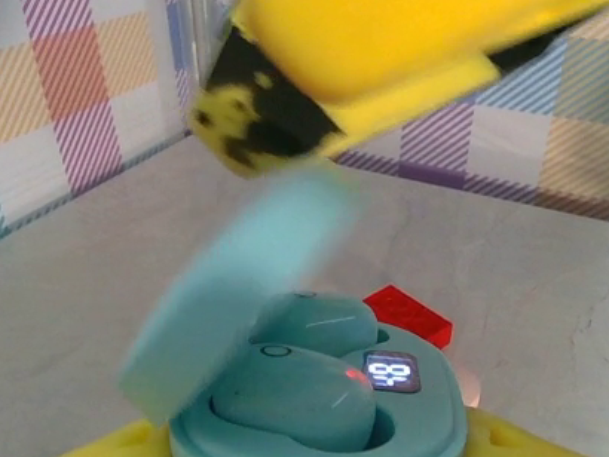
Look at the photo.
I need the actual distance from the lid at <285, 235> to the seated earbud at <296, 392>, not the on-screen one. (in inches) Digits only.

0.8

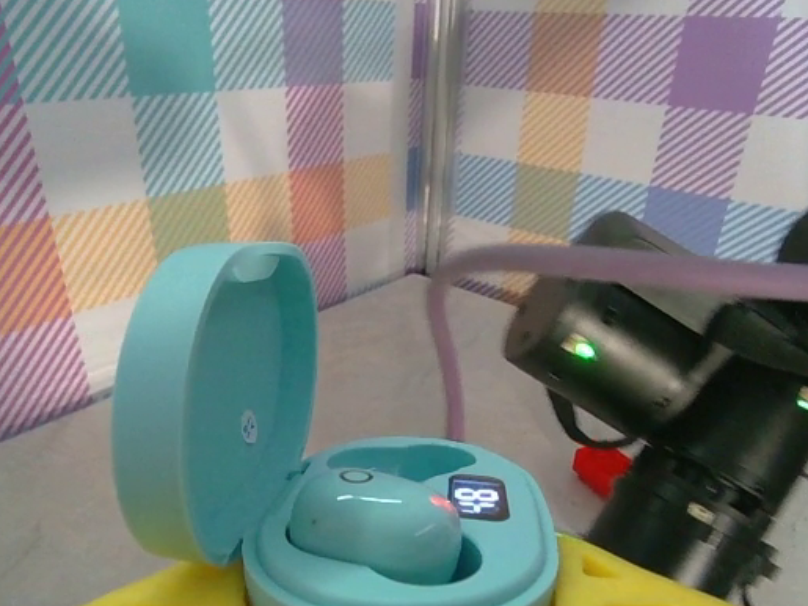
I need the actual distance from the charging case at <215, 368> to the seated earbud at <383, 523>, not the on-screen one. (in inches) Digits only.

1.1

